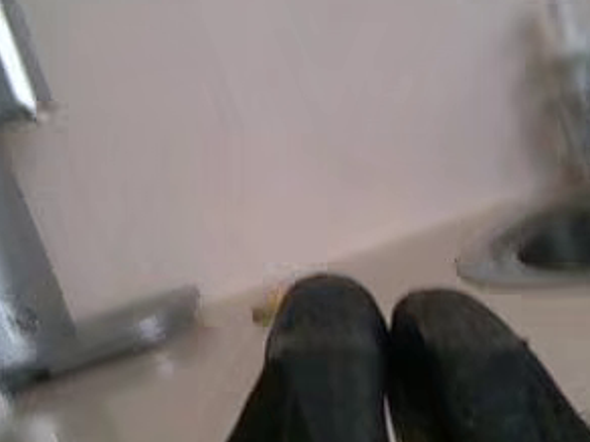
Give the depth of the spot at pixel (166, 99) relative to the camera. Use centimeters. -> approx. 84.2 cm
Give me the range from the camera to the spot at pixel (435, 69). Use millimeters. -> approx. 830 mm
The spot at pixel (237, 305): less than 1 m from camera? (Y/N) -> Y
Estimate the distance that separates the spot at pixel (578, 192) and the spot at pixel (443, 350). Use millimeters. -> approx. 689 mm
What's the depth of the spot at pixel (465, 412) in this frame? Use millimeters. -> approx. 68 mm
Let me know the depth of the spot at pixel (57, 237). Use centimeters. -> approx. 85.4 cm
